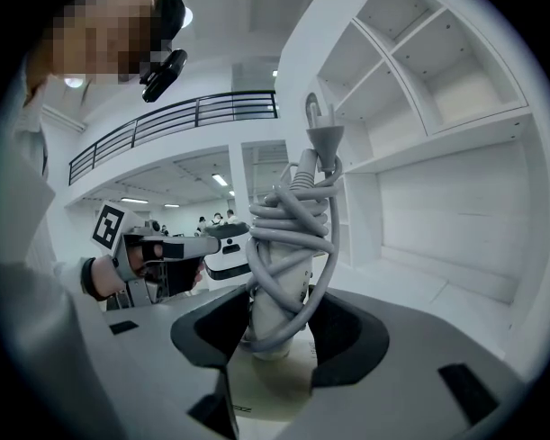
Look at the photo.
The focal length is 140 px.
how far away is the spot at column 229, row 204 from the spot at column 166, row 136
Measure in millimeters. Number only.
2874
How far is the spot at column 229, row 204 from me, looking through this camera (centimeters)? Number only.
448.6
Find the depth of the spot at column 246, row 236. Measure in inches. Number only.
49.7
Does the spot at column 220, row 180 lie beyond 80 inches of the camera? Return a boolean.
true
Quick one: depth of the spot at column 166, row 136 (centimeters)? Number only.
179.2
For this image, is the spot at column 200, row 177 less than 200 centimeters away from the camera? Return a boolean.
false
